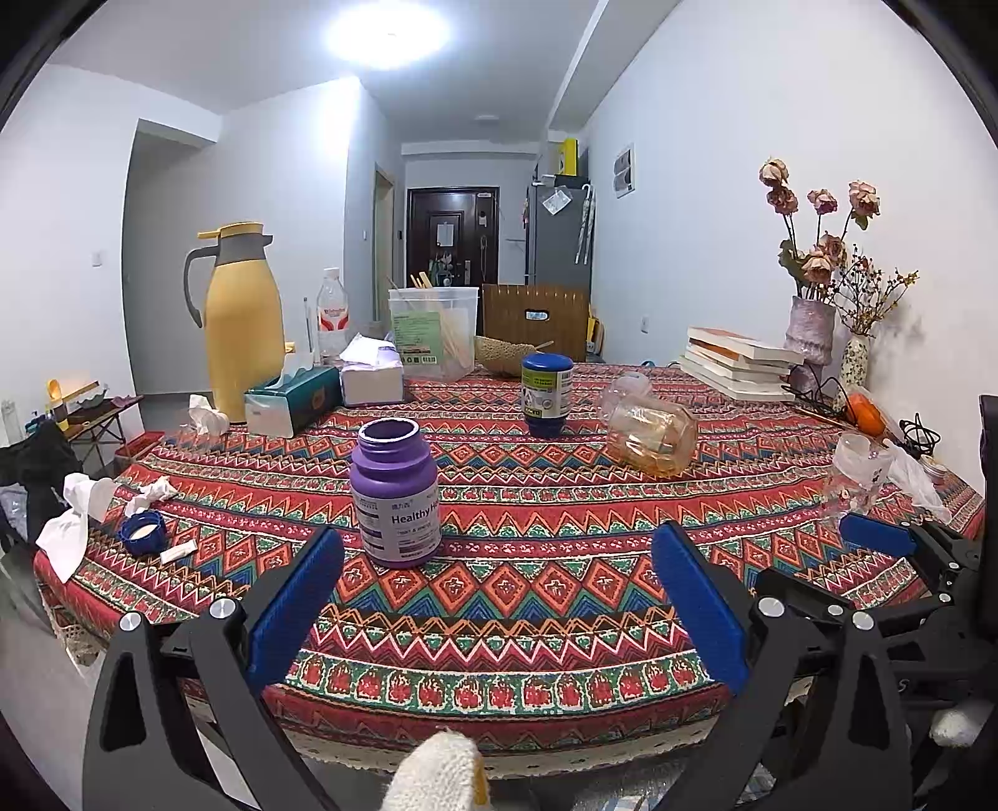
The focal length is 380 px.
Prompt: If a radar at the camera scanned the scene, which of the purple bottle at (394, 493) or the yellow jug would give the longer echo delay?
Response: the yellow jug

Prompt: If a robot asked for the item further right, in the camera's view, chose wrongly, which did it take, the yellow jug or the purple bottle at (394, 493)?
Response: the yellow jug

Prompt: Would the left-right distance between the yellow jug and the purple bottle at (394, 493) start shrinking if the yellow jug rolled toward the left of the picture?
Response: no

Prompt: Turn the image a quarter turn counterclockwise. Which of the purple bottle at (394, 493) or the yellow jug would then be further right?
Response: the purple bottle

